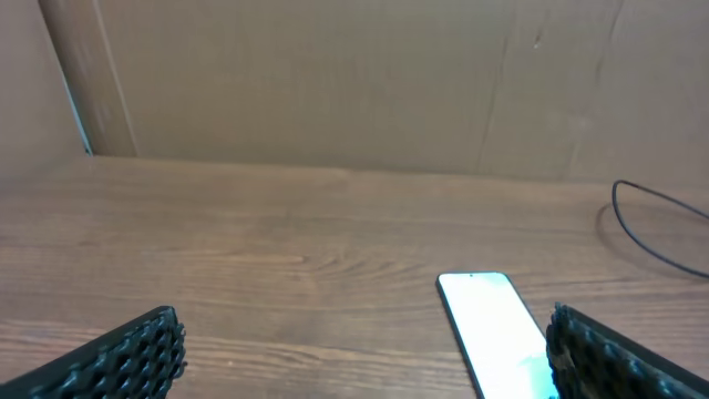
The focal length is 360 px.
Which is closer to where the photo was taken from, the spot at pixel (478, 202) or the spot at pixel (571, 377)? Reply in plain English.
The spot at pixel (571, 377) sits closer.

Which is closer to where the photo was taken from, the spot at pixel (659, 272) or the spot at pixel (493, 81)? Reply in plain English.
The spot at pixel (659, 272) sits closer.

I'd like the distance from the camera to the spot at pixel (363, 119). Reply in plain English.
60.3 cm from the camera.

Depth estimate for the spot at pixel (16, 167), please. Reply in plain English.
It's roughly 57.7 cm from the lens.

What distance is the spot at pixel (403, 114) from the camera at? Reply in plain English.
Around 59.1 cm.

